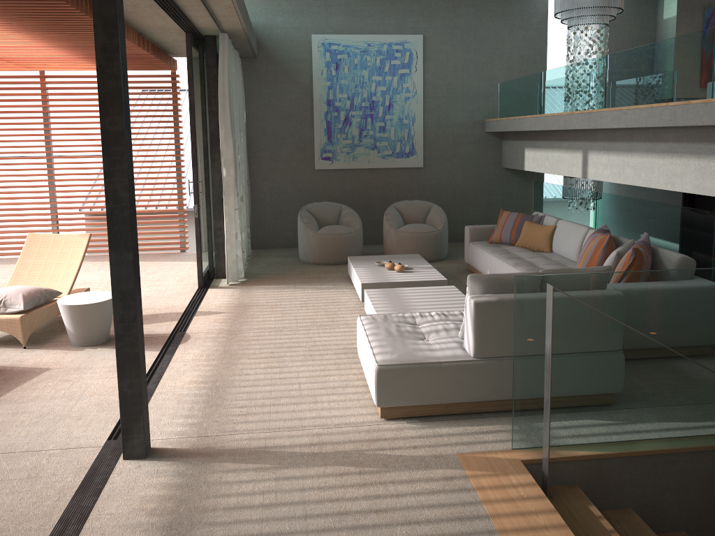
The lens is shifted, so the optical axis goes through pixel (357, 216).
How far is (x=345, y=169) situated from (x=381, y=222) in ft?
3.40

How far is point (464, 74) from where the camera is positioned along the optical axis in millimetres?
9744

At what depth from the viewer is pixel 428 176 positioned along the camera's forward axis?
9884 mm

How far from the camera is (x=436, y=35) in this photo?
9.62 m

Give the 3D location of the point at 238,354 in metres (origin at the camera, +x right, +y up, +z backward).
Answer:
(-0.96, -1.12, -4.97)

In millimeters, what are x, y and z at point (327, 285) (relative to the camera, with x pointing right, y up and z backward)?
(-350, -812, -7274)

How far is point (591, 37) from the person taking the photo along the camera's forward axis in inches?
363

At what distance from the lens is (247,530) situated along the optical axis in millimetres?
2742

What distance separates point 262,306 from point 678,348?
4.05 m

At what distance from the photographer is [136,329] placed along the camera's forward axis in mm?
3285

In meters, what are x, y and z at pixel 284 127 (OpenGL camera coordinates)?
(-1.13, 1.37, -9.54)

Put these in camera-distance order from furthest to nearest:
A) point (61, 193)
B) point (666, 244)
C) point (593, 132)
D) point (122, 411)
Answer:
point (61, 193) > point (593, 132) > point (666, 244) > point (122, 411)

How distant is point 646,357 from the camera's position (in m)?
3.43

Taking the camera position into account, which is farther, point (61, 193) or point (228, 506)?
point (61, 193)

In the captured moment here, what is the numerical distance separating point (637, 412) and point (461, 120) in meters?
6.89

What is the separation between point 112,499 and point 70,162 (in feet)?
24.2

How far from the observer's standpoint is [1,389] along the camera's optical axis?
4399mm

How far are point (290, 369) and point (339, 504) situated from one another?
1776mm

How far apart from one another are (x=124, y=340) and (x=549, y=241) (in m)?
5.05

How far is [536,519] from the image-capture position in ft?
9.15

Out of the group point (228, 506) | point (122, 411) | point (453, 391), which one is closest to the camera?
point (228, 506)

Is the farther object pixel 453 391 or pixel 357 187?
pixel 357 187

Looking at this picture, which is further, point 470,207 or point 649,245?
point 470,207
